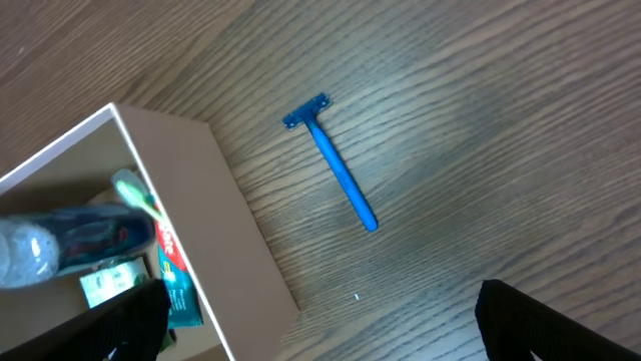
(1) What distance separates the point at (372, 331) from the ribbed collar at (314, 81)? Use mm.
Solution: Not in the image
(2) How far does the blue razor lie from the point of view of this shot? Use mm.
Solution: 252 millimeters
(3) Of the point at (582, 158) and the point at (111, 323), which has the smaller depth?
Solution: The point at (111, 323)
